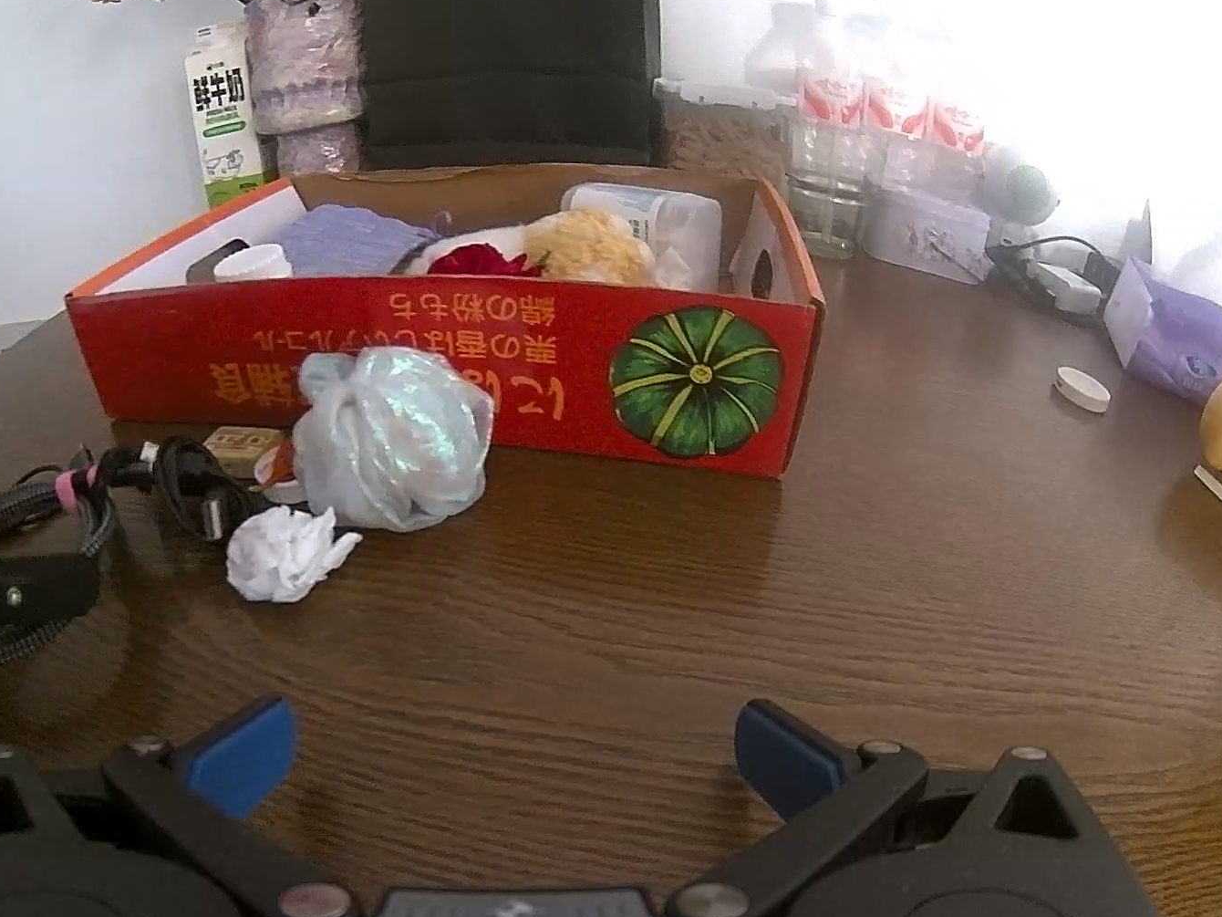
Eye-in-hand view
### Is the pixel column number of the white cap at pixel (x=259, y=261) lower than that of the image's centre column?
yes

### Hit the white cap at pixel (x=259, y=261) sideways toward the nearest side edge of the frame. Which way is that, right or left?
left

